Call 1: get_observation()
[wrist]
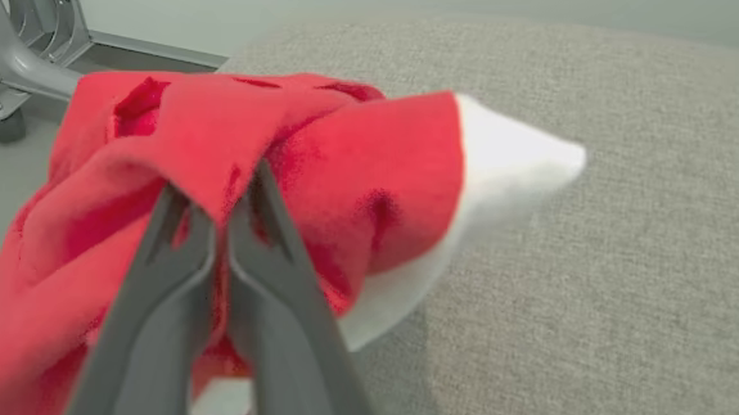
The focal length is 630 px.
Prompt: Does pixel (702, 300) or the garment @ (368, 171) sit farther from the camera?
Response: Pixel (702, 300)

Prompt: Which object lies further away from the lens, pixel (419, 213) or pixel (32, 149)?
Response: Pixel (32, 149)

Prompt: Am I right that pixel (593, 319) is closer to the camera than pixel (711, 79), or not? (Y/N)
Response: Y

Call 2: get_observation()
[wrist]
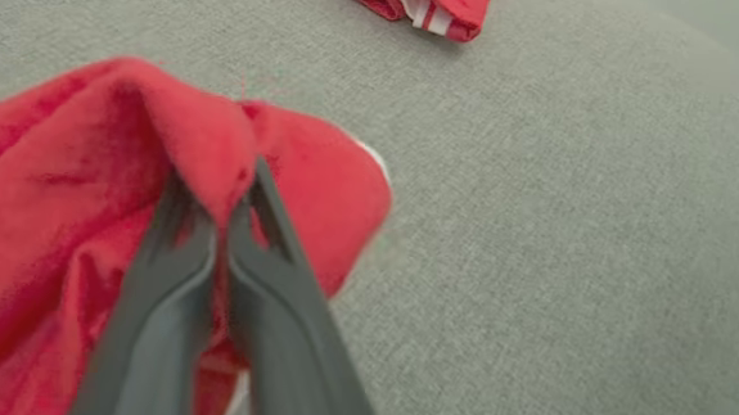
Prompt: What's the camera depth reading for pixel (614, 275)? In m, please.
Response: 0.267 m

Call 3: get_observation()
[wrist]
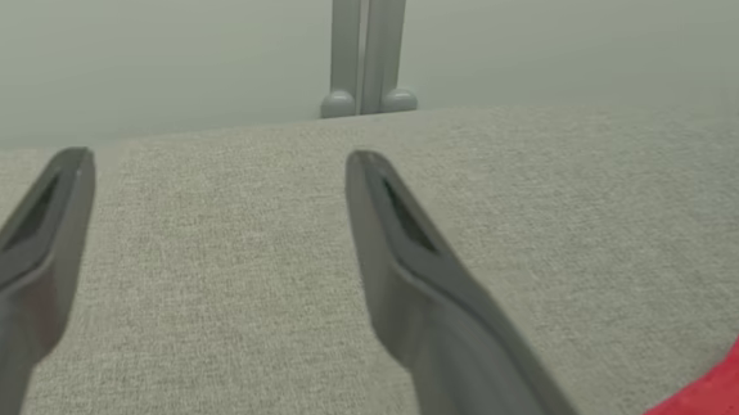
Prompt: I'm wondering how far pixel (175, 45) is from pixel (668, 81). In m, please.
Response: 0.580 m

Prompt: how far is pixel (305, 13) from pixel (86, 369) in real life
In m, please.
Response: 0.513 m

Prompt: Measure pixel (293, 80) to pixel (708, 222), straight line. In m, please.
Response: 0.460 m

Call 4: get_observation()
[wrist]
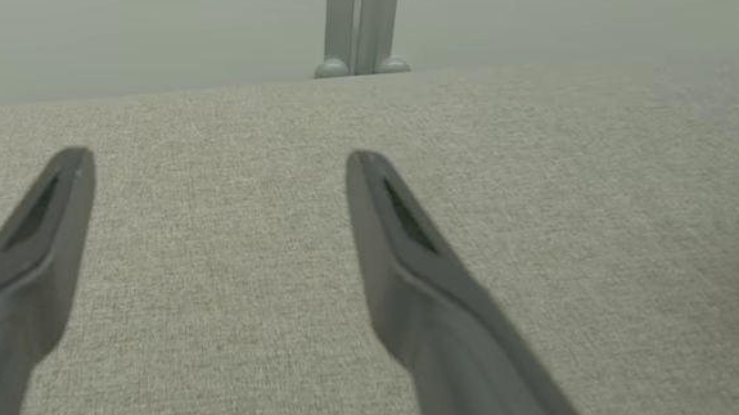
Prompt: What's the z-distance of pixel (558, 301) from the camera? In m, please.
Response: 0.262 m

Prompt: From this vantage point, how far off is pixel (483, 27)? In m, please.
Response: 0.748 m

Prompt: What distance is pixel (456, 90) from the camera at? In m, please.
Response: 0.407 m

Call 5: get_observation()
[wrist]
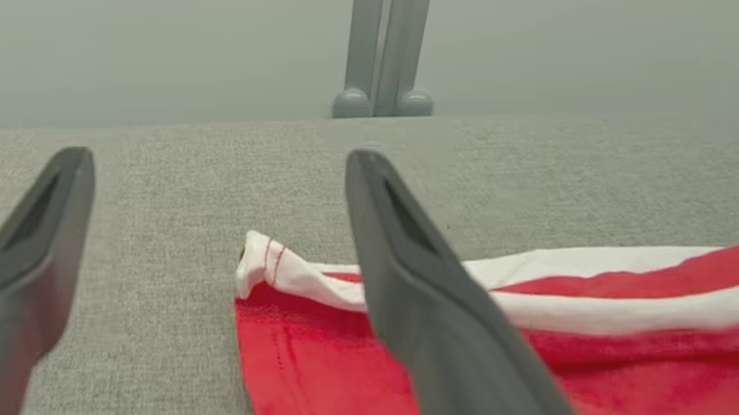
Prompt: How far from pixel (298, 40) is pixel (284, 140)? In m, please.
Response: 0.324 m

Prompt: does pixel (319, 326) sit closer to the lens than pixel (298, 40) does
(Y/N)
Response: Y

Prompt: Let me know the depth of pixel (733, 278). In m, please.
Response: 0.246 m

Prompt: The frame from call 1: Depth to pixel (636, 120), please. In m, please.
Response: 0.288 m

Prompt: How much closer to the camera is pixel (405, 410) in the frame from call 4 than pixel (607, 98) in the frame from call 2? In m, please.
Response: 0.141 m

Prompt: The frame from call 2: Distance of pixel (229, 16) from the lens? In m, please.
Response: 0.288 m

